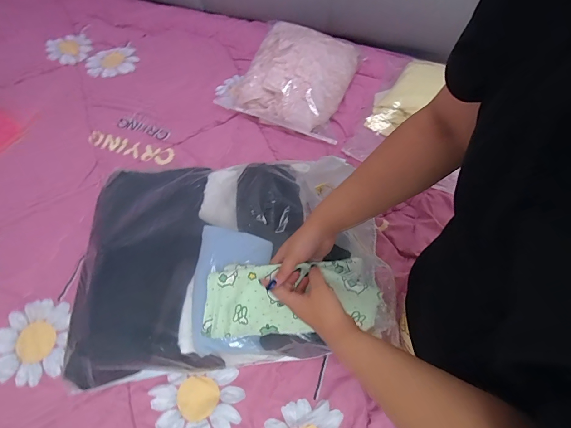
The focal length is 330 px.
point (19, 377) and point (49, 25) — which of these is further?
point (49, 25)

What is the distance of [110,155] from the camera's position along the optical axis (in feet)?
2.900

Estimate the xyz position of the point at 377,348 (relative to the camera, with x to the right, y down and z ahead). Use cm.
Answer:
(10.1, 14.8, 35.9)

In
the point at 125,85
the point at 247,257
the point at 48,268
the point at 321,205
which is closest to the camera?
the point at 321,205

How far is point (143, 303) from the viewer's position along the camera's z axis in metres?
0.621

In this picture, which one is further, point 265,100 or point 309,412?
point 265,100

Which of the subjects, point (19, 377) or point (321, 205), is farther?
point (19, 377)

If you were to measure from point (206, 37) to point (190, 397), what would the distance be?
3.271ft

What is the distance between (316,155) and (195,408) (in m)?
0.626

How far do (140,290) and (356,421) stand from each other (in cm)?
48.0

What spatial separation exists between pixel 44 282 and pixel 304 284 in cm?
62.6

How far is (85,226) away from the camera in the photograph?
79.7cm

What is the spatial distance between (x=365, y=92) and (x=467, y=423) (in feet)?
2.779

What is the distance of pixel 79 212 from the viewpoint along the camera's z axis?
81.3 centimetres

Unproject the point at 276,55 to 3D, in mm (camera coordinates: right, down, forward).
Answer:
(-23, -405, 836)

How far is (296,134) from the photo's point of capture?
0.875 metres

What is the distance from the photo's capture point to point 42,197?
0.829 meters

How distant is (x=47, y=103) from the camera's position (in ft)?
3.056

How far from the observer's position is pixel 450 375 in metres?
0.312

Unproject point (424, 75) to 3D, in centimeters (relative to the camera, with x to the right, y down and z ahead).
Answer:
(35.2, -35.2, 82.9)

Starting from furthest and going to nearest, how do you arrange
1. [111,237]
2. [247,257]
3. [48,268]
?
[48,268] > [111,237] > [247,257]

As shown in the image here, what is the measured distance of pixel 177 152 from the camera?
879 mm

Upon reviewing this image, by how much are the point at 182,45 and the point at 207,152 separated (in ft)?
1.317
